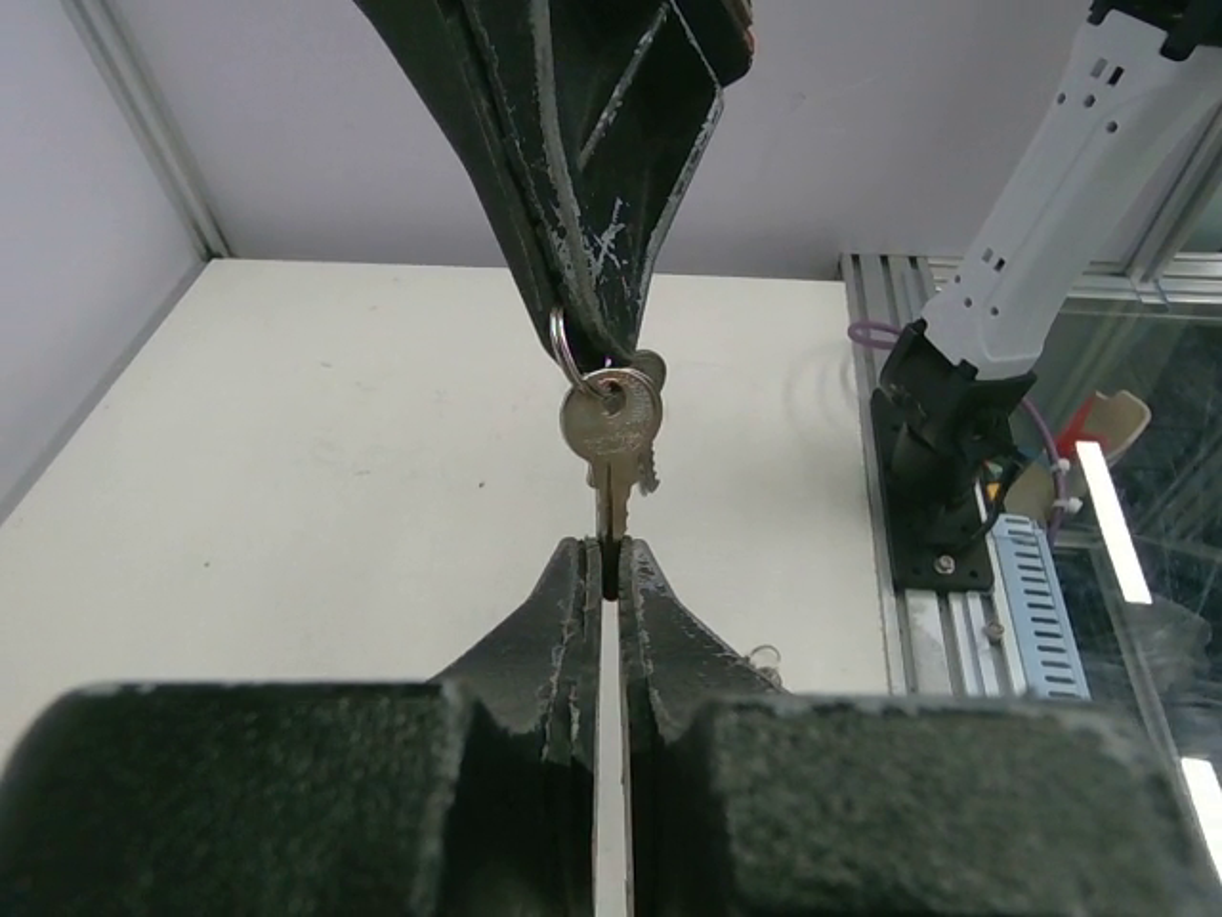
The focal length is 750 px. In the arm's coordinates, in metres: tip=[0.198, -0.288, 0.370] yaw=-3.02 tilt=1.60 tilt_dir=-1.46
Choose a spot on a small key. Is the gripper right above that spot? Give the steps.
Small key: at (646, 362)
Going straight down, the gripper lands at: (612, 556)
Gap right in the image ≈ 0.009 m
Gap up in the image ≈ 0.022 m
Image right, in the arm's axes = (cos(yaw), sin(yaw)) = (cos(-3.02), sin(-3.02)) = (-0.993, -0.121)
Image up, in the arm's axes = (-sin(yaw), cos(yaw)) = (0.121, -0.993)
Move = gap right × image right + gap up × image up = 0.009 × (-0.993, -0.121) + 0.022 × (0.121, -0.993) = (-0.006, -0.023) m
Target = tip + move = (0.198, -0.288) + (-0.006, -0.023) = (0.192, -0.311) m
Length of the move = √((-0.006)² + (-0.023)²) = 0.024 m
Lined up (within 0.02 m)? 0.024 ≥ 0.02, so no
